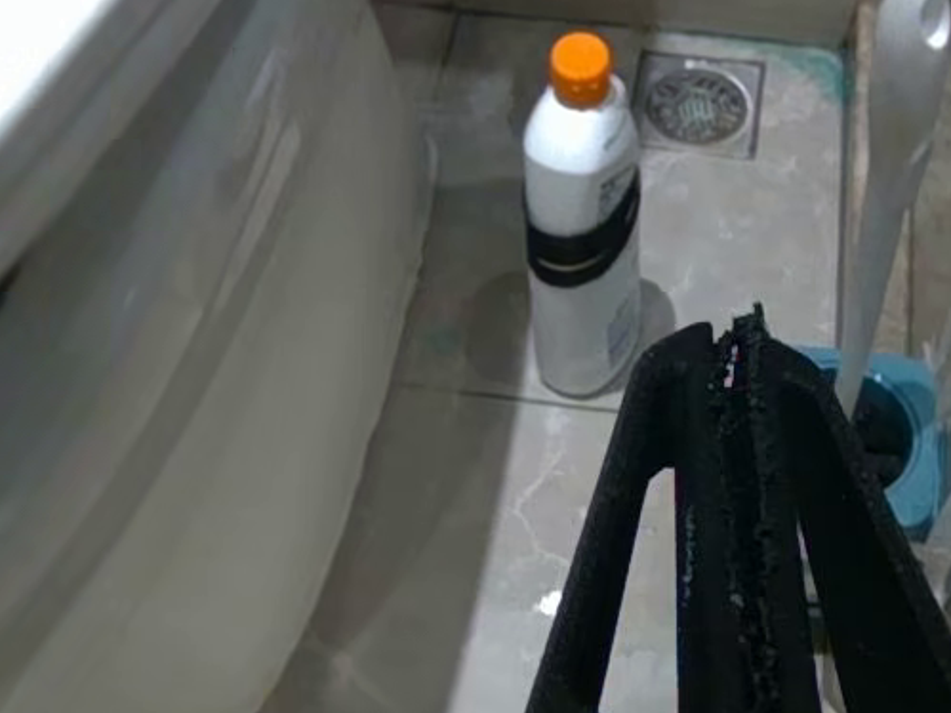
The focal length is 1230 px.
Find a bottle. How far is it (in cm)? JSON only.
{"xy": [576, 136], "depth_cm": 64.1}
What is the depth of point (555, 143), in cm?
64.2
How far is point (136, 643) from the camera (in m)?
0.60
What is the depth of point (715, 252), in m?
0.90
